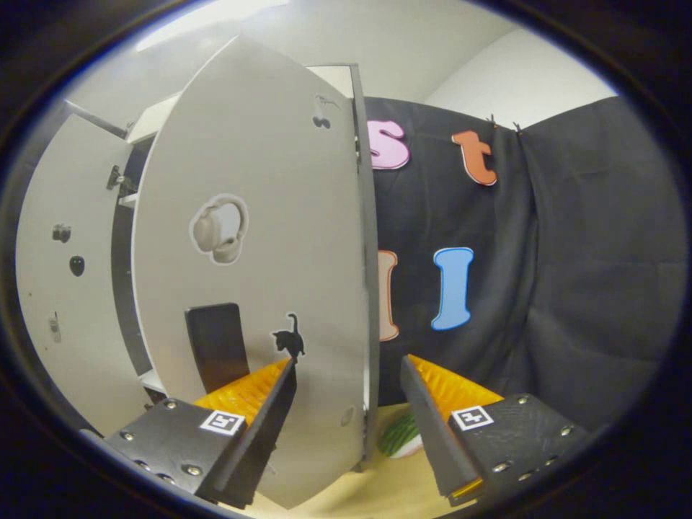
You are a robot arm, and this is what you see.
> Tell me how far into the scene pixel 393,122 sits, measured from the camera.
695 millimetres
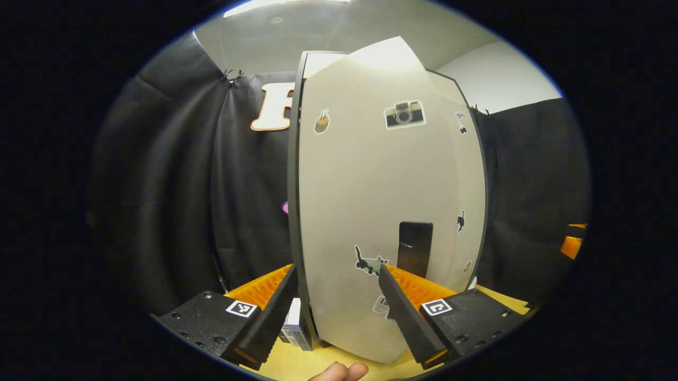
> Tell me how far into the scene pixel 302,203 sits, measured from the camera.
278 millimetres
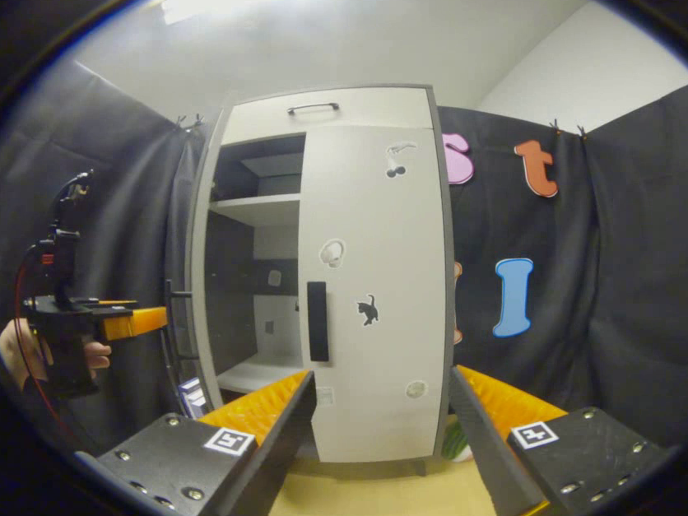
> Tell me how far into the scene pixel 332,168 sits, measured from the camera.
467 millimetres
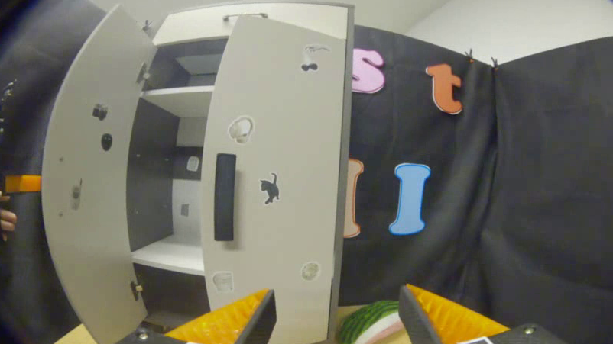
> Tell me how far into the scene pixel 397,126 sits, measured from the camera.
888 millimetres
